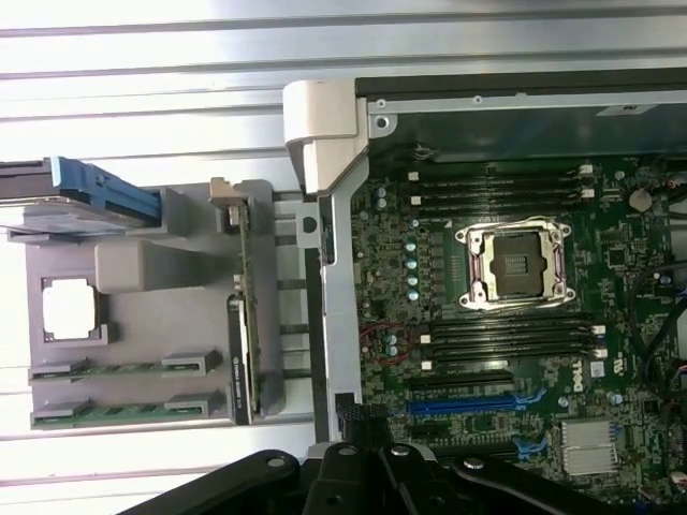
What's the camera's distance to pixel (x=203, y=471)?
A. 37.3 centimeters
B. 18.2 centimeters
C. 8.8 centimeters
A
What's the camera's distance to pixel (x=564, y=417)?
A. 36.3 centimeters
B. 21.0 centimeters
A
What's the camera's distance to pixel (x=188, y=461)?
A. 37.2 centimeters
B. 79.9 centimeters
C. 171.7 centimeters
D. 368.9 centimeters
A
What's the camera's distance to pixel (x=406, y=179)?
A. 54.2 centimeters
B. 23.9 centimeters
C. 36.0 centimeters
C
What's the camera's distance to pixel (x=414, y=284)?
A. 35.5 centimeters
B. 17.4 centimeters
A
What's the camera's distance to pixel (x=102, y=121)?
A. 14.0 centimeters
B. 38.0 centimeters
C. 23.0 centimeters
B
